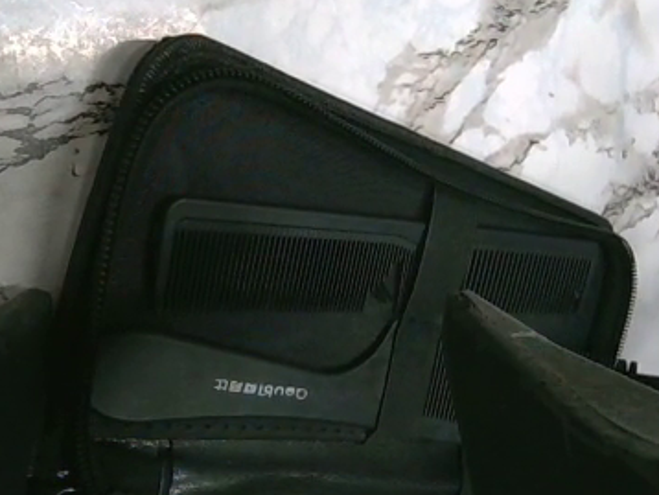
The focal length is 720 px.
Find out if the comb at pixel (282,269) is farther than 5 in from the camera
Yes
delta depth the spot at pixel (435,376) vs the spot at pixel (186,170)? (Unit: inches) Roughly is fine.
3 in
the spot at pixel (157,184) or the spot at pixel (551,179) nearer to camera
The spot at pixel (157,184)
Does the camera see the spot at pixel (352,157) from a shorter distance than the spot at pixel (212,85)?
No
